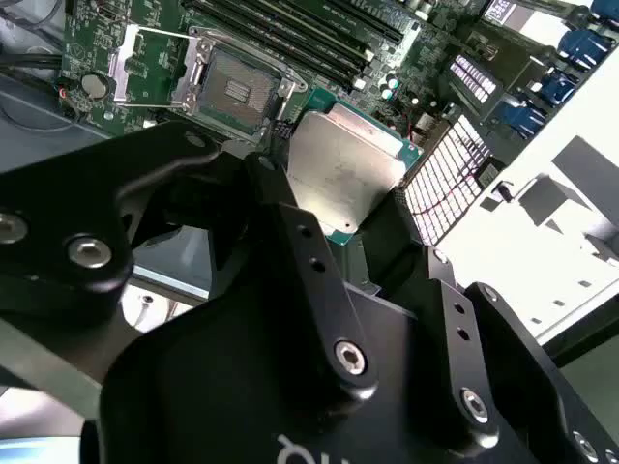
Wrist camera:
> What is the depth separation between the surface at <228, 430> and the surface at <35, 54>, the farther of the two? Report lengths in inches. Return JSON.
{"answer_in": 10.6}
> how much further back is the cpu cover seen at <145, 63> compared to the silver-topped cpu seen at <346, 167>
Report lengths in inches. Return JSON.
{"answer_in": 6.5}
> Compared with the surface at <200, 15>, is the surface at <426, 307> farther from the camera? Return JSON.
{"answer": false}
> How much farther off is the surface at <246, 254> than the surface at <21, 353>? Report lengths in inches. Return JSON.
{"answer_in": 1.6}
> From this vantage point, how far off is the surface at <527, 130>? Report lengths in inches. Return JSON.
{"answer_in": 8.2}
